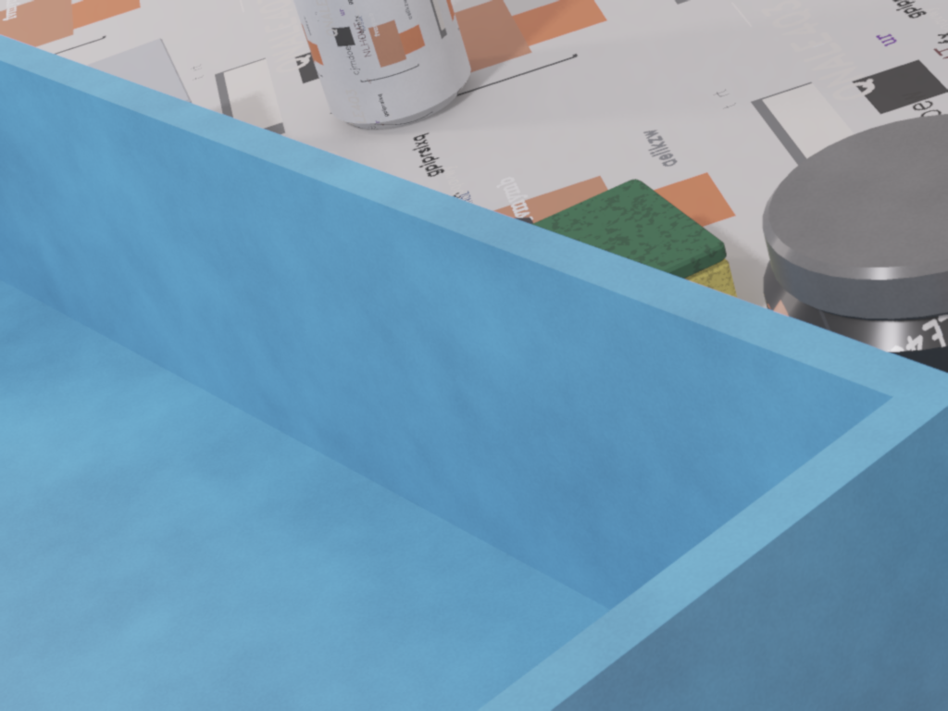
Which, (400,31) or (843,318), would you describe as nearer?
(843,318)

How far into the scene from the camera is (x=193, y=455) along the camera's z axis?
75.0 centimetres

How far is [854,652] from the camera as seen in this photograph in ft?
1.51

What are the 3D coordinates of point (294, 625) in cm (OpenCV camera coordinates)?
(-5.2, 7.8, 65.4)

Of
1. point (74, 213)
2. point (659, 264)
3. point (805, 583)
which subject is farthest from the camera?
point (74, 213)

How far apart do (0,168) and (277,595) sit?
0.803 feet

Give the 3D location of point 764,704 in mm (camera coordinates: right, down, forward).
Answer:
(57, 69, 446)

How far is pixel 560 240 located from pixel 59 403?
0.30m

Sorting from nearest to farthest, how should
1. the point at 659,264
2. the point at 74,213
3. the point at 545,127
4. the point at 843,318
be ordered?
the point at 843,318 < the point at 659,264 < the point at 74,213 < the point at 545,127

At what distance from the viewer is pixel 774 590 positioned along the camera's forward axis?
17.27 inches

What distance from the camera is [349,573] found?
0.67 meters

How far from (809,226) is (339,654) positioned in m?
0.19

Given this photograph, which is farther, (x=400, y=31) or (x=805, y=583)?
(x=400, y=31)

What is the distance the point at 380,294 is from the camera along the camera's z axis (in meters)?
0.63

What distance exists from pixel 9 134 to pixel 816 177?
1.133 feet

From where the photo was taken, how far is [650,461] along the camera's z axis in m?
0.56

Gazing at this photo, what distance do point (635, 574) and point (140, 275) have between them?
25.2 centimetres

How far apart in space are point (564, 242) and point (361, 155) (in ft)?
1.22

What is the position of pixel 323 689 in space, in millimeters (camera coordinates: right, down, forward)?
(-42, 93, 625)

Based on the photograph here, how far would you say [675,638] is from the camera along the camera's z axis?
1.394 feet

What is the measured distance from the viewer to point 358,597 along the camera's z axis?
2.157ft

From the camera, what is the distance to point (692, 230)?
0.73 meters
